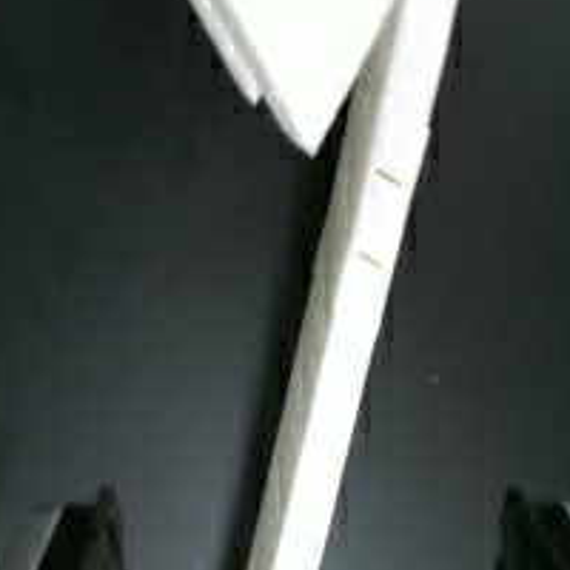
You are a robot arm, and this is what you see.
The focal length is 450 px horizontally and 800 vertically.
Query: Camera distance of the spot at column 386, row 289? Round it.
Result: about 18 cm
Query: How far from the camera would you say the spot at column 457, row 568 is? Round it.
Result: about 26 cm
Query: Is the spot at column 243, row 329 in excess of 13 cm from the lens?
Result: yes
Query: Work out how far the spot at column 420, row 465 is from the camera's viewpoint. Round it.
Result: about 24 cm
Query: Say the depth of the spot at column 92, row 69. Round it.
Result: about 18 cm
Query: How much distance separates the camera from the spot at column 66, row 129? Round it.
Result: about 18 cm
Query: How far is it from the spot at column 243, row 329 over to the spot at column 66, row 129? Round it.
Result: about 9 cm
